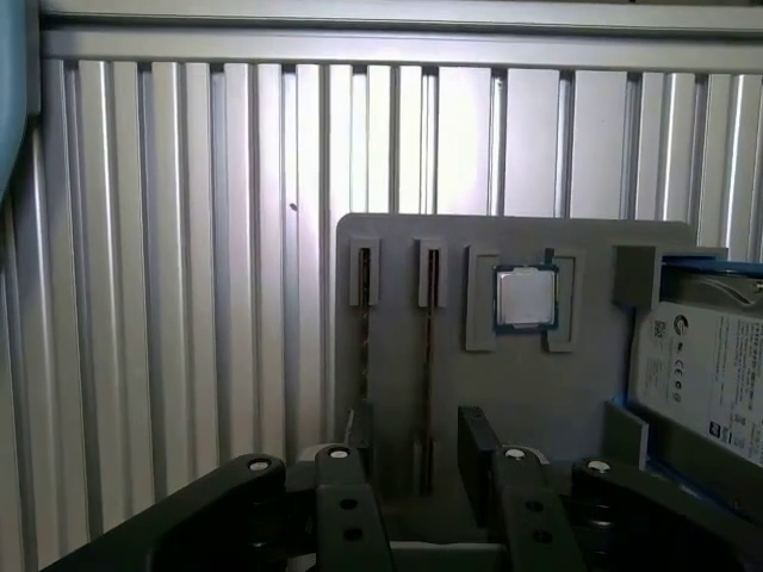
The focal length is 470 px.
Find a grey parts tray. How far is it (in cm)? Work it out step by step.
Location: (541, 386)
Opposite edges: (336, 376), (623, 382)
Size in the image = sqrt((623 - 336)^2 + (382 - 376)^2) = 287 px
Real size: about 17.0 cm
Distance = focal length * real size / size in the image = 470 * 17.0 / 287 = 27.8 cm
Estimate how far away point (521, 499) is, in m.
0.092
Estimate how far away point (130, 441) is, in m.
0.280
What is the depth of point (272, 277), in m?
0.273
